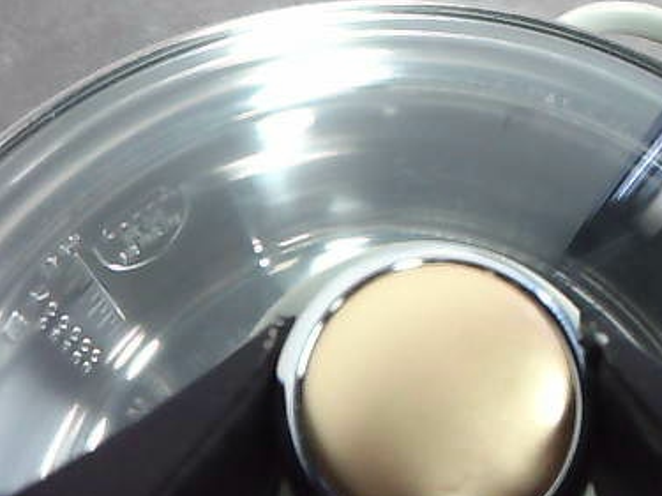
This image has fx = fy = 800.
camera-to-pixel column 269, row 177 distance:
8 inches
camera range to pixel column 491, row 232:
8 inches
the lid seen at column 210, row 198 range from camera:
8 inches
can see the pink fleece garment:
no
